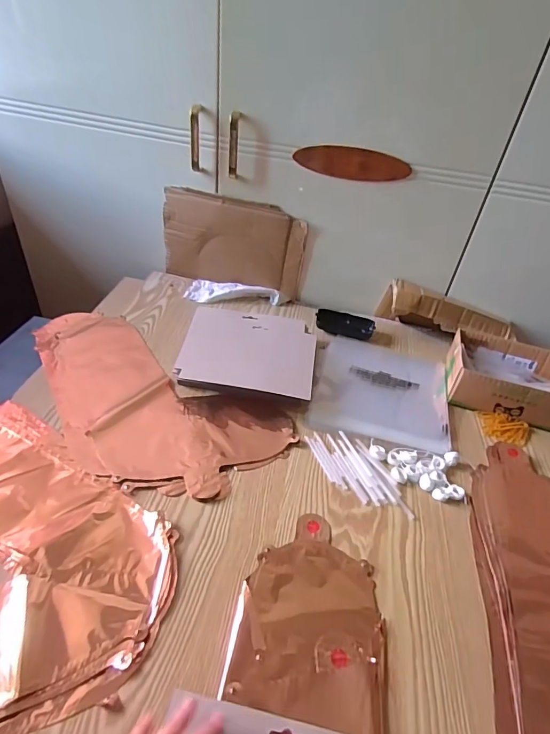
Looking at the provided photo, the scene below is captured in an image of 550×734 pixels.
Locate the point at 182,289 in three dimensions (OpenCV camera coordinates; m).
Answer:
(-0.190, -0.160, 0.871)

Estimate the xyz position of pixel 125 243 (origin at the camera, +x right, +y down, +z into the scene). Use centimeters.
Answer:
(-42.5, -35.2, 120.4)

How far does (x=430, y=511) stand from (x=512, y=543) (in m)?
0.095

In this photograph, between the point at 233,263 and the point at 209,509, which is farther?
the point at 233,263

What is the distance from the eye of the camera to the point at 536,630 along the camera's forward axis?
0.429 meters

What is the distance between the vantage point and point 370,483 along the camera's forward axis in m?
0.546

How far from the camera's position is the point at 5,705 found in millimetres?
344

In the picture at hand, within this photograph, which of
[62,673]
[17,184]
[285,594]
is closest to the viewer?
[62,673]

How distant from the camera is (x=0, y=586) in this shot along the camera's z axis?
1.343 feet

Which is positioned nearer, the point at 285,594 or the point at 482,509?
the point at 285,594

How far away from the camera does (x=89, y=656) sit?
373mm

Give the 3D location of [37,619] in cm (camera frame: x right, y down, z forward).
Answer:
(-21.8, 23.1, 38.7)

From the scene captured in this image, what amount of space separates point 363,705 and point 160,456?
0.340 meters

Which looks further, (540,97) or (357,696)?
(540,97)

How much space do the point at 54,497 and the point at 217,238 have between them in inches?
21.59

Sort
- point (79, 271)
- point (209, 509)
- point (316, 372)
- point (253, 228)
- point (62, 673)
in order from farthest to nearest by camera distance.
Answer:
point (79, 271)
point (253, 228)
point (316, 372)
point (209, 509)
point (62, 673)

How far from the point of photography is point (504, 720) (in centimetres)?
37.4

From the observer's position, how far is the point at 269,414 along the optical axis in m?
0.626

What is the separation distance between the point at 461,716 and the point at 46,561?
1.370 ft

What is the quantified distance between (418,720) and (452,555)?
0.562 ft

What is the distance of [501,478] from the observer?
1.872 ft

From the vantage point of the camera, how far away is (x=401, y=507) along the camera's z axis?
0.529 metres

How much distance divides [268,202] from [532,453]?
0.608 metres
